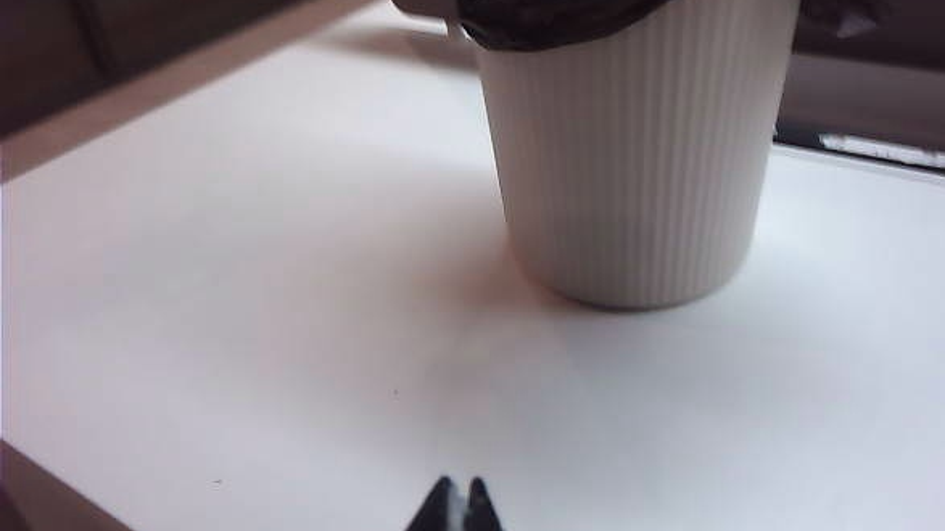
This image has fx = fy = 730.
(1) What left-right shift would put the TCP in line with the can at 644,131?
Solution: Right by 7.2 centimeters
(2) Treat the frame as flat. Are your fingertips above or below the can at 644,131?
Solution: Below
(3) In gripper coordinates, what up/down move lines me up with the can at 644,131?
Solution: Down by 10.1 centimeters
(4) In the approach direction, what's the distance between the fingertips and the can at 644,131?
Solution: Approximately 32.1 centimeters
